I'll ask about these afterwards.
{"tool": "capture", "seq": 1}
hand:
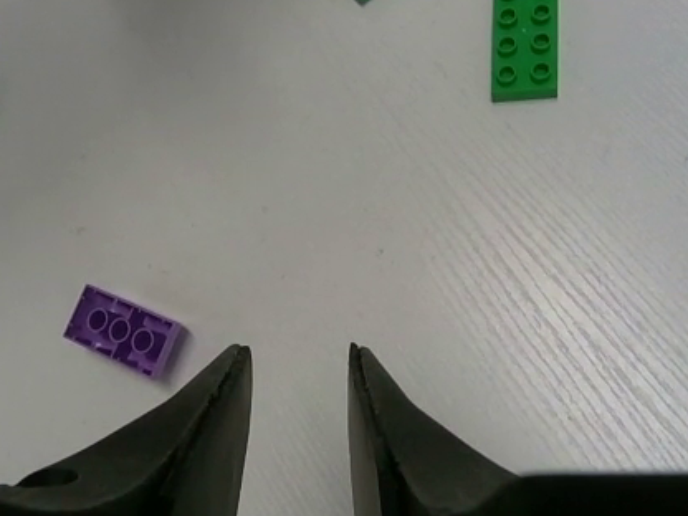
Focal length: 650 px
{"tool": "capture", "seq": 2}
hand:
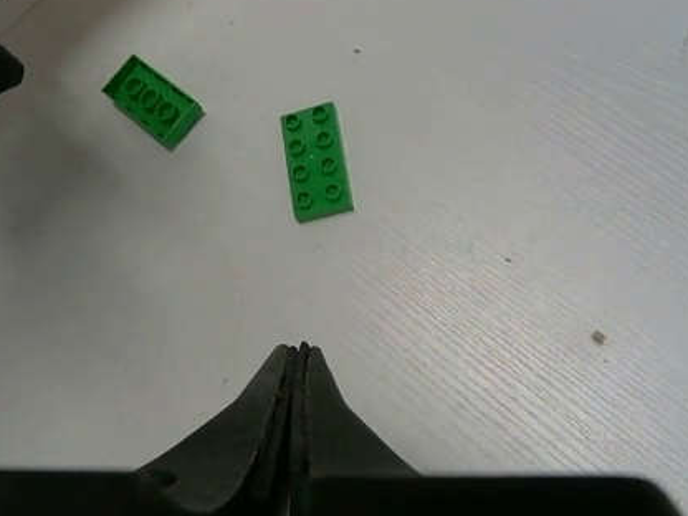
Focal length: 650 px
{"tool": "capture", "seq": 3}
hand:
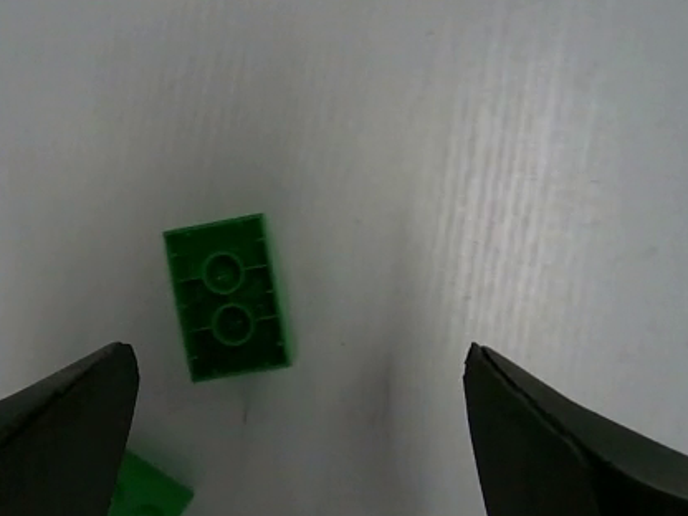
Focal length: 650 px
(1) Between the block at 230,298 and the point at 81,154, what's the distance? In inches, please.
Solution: 2.9
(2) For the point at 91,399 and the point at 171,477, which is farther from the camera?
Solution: point at 171,477
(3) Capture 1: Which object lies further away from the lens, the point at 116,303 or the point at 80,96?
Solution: point at 80,96
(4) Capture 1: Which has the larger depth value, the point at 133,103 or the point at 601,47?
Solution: point at 133,103
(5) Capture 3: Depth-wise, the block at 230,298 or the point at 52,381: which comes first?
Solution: point at 52,381
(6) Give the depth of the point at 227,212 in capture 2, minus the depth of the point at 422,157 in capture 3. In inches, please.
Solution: 6.2
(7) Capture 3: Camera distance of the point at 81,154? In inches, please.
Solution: 8.6
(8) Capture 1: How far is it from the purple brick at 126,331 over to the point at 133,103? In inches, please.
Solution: 6.0
